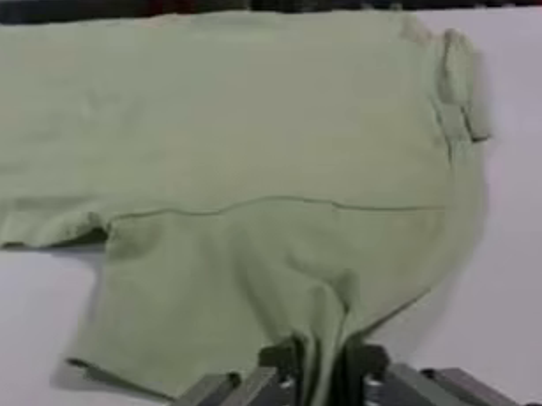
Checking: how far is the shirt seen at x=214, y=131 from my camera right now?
16.6 inches.
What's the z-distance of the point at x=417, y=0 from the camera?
59.9 inches.
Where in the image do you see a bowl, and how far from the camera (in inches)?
No bowl visible.
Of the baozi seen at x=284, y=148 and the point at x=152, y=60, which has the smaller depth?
Not visible.
